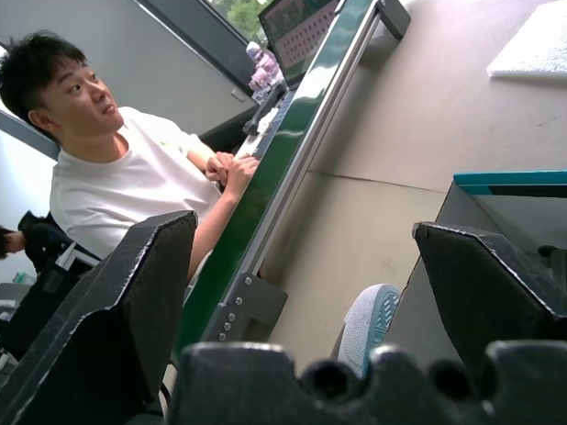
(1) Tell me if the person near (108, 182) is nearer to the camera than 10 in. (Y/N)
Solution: N
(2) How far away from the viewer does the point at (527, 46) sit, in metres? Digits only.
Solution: 0.337
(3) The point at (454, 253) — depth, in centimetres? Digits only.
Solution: 8.4
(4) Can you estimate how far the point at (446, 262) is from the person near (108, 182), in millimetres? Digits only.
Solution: 896
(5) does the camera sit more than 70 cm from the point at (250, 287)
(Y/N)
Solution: N
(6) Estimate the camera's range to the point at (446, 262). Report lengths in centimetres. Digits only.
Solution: 8.8
